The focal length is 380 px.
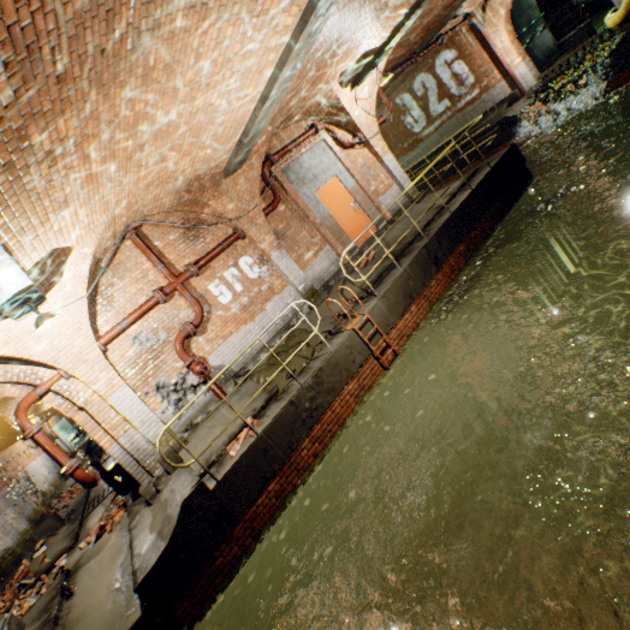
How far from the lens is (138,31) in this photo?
3.50 m

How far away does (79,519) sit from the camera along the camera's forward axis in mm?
11911

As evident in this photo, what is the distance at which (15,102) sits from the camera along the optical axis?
292cm

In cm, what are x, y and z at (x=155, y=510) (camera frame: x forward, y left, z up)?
(764, 318, -386)

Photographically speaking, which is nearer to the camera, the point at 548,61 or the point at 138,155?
the point at 138,155

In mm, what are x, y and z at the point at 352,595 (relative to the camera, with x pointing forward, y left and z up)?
(7448, -688, -5249)

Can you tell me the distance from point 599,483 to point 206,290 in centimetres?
912

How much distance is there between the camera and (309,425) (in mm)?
7489

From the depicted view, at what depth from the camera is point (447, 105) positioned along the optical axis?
1935 centimetres

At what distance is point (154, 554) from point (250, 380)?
3862mm

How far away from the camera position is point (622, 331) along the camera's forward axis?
1026 cm

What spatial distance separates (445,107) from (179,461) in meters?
20.2

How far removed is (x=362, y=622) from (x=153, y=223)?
935 centimetres

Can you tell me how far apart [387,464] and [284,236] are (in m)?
6.21

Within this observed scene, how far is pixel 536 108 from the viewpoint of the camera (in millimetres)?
15085

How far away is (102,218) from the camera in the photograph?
6.59m

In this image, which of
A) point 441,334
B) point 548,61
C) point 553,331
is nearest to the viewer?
point 441,334

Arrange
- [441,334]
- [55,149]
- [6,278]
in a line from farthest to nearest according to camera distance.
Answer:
[441,334] > [6,278] > [55,149]

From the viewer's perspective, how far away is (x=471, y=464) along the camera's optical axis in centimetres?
906

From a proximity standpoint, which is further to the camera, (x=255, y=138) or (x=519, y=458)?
(x=519, y=458)

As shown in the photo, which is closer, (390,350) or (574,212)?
(390,350)

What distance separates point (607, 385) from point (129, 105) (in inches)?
435

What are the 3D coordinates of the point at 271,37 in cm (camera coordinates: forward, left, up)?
(498, 59, 370)
